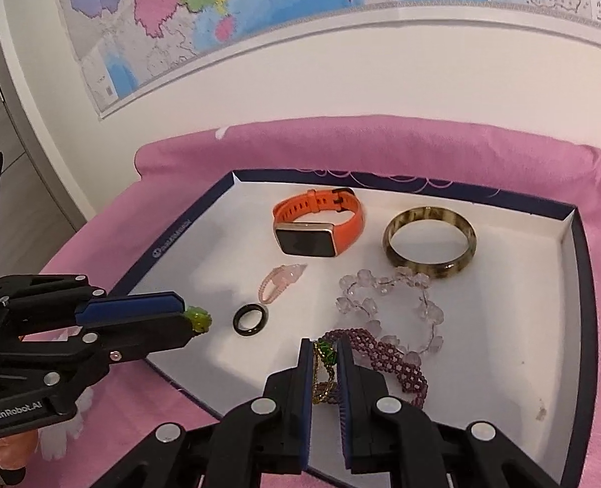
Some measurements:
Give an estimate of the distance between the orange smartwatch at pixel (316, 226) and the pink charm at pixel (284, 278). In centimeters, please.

4.0

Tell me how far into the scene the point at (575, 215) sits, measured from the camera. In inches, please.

5.3

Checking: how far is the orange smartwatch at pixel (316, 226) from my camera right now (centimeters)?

19.6

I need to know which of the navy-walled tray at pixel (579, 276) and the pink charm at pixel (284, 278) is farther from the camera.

pink charm

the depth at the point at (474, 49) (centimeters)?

18.3

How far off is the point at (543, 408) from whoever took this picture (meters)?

0.092

